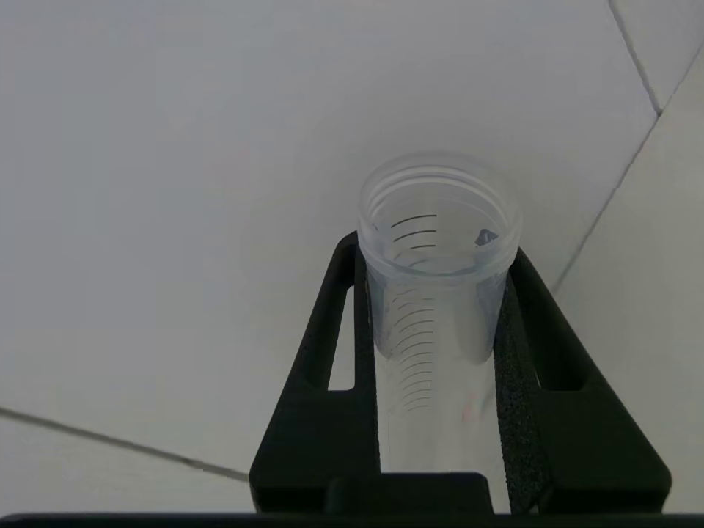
Q: Find the distance between the spot at <225, 216> and the camera.
(A) 0.056 metres
(B) 0.116 metres
(C) 0.243 metres
A: C
Q: Please identify which of the spot at <70, 221> and the spot at <661, 475> is nearest the camera.
(A) the spot at <70, 221>
(B) the spot at <661, 475>
A: B
Q: how far between the spot at <225, 216> and the spot at <661, 475>
(A) 0.216 metres
(B) 0.075 metres
(C) 0.127 metres
A: A
Q: I'm trying to figure out if the spot at <95, 477> or the spot at <230, 495> is closer to the camera. Which?
(A) the spot at <95, 477>
(B) the spot at <230, 495>
A: A
Q: How far back from the lens is the spot at <124, 443>?
(A) 0.248 metres
(B) 0.427 metres
A: A
Q: Tell me the distance between the camera and the spot at <272, 204>.
(A) 0.371 metres
(B) 0.253 metres
A: B
